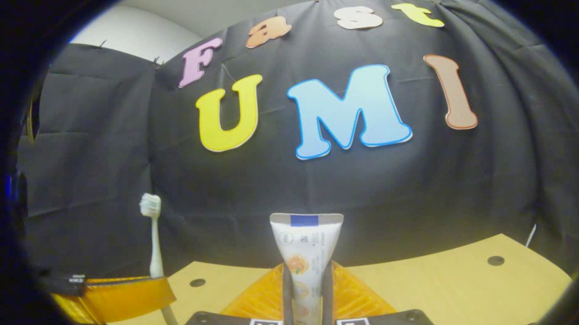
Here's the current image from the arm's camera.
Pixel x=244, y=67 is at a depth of 0.719 meters.
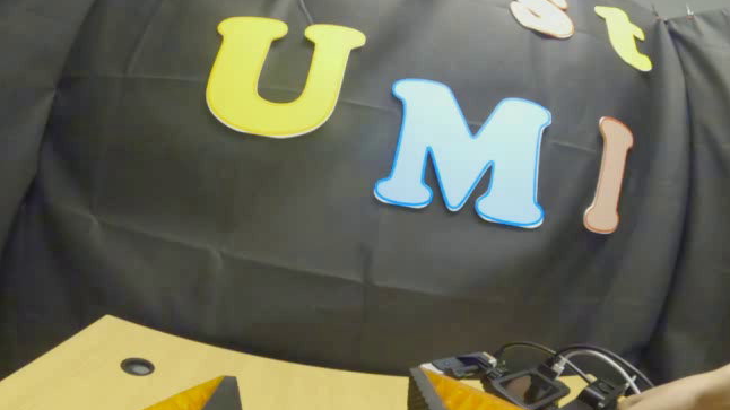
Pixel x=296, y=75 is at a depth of 0.791 meters.
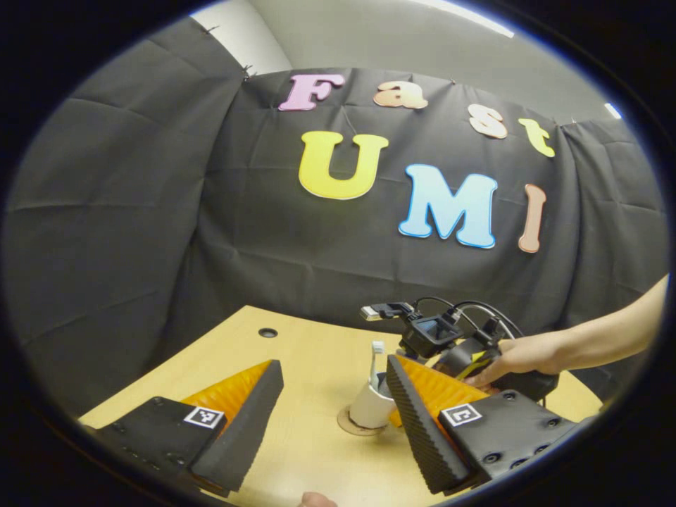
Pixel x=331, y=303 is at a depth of 0.854 meters.
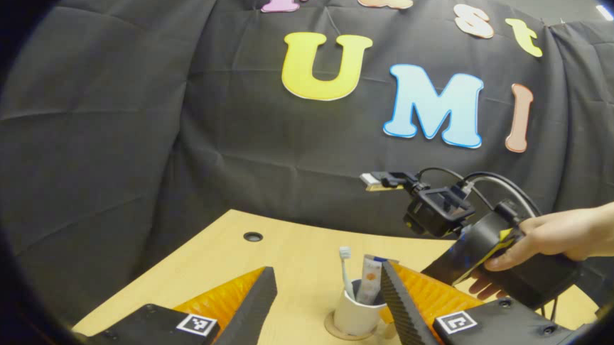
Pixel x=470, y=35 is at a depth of 0.659 meters.
